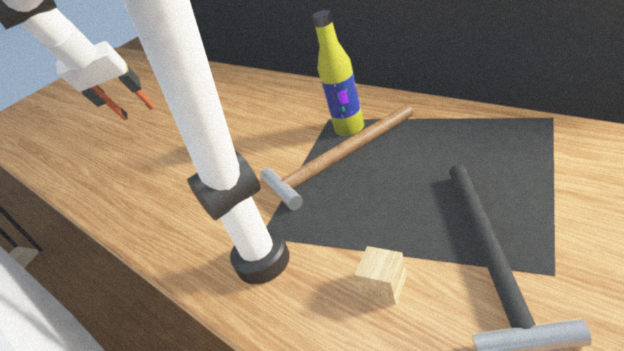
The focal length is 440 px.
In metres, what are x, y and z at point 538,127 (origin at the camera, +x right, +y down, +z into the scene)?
(0.376, -0.080, 0.731)

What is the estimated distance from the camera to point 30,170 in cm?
109.8

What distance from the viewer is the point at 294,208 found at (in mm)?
728

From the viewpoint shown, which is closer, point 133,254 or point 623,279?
point 623,279

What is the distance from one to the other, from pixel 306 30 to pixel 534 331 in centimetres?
114.4

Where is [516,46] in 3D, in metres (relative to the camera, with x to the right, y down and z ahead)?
(0.460, -0.290, 0.991)

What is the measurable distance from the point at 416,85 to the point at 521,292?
825 millimetres

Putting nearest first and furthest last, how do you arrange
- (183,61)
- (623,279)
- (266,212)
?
(183,61) < (623,279) < (266,212)

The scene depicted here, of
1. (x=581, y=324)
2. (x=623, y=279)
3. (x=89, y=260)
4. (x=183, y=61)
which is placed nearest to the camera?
(x=183, y=61)

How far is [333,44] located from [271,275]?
40.2cm

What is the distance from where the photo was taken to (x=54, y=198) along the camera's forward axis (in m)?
0.964

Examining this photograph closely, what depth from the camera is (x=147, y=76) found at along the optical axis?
1.398 metres

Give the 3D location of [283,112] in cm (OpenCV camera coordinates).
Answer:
(-6.4, -14.2, 99.3)

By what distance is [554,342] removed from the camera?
445 millimetres

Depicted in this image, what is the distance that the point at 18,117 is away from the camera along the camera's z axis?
1416 mm

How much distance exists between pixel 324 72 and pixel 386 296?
1.346 ft

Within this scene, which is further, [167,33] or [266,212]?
[266,212]

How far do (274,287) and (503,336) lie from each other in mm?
299

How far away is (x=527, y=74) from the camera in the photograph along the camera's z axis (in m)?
1.016

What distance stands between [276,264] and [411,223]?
205 mm

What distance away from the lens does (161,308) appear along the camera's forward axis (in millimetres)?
1798

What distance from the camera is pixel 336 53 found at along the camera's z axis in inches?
30.03
